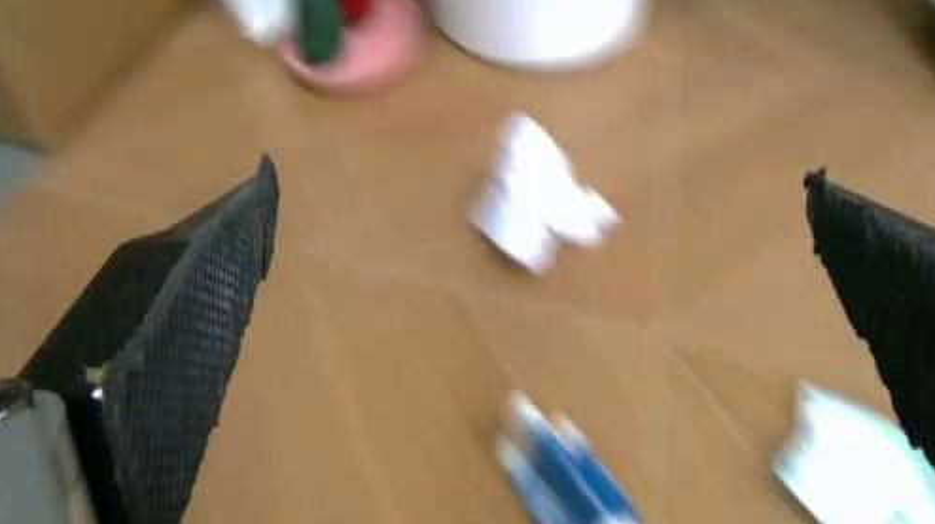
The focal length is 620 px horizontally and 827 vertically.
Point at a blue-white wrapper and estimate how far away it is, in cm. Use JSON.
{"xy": [576, 490], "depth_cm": 49.1}
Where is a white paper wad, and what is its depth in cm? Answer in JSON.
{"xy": [536, 199], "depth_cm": 67.1}
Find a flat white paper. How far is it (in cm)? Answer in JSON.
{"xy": [877, 490], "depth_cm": 50.7}
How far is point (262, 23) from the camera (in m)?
0.958
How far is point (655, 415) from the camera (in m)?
0.575
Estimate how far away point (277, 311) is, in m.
0.663
